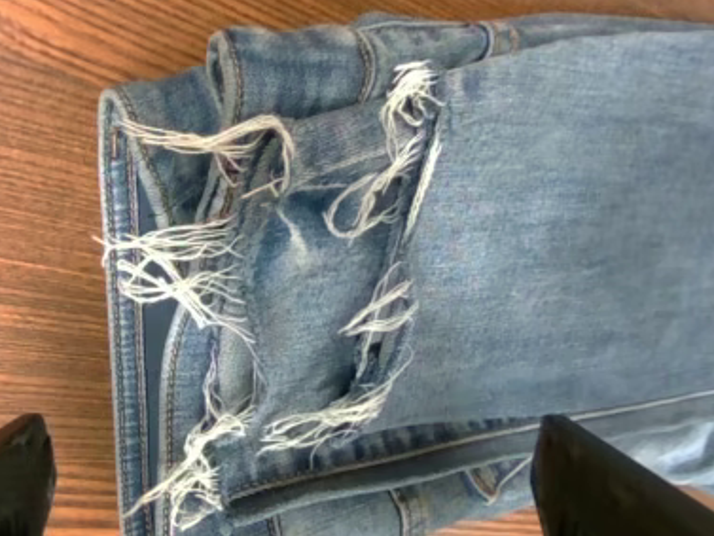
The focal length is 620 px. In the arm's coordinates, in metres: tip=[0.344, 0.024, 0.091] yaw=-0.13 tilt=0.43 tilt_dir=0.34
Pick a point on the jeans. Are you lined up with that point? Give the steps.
Jeans: pixel (472, 226)
Where the gripper would land: (182, 280)
Gap right in the image: about 0.106 m
Gap up in the image: about 0.002 m
Image right, in the arm's axes = (cos(yaw), sin(yaw)) = (cos(-0.13), sin(-0.13)) = (0.992, -0.130)
Image up, in the arm's axes = (-sin(yaw), cos(yaw)) = (0.130, 0.992)
Move = gap right * image right + gap up * image up = 0.106 * (0.992, -0.130) + 0.002 * (0.130, 0.992) = (0.105, -0.012) m
Target = tip + move = (0.344, 0.024) + (0.105, -0.012) = (0.449, 0.012) m
Distance to move = sqrt(0.105^2 + (-0.012)^2) = 0.106 m
Lined up (within 0.02 m)? 0.106 >= 0.02, so no
